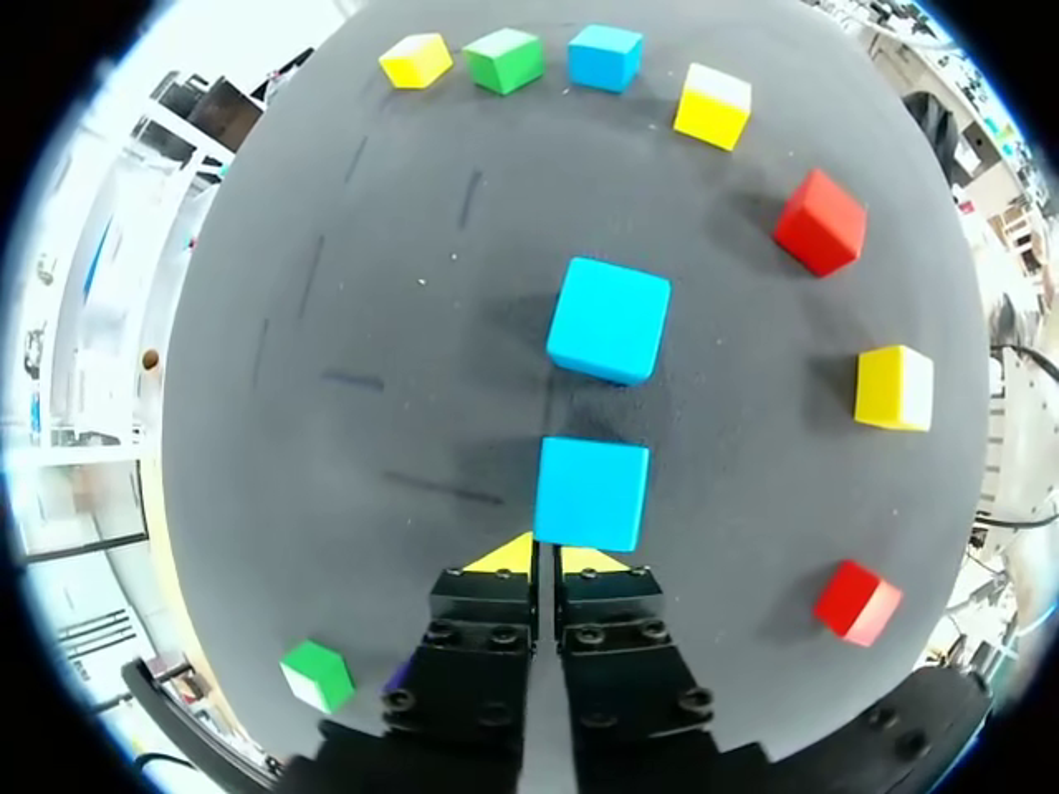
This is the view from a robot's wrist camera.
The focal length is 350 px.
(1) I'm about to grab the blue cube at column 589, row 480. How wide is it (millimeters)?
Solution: 29 mm.
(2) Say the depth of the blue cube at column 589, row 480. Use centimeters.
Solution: 9.3 cm.
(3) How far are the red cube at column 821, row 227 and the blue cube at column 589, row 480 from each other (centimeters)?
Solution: 12.7 cm.
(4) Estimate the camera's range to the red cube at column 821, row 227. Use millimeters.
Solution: 87 mm.
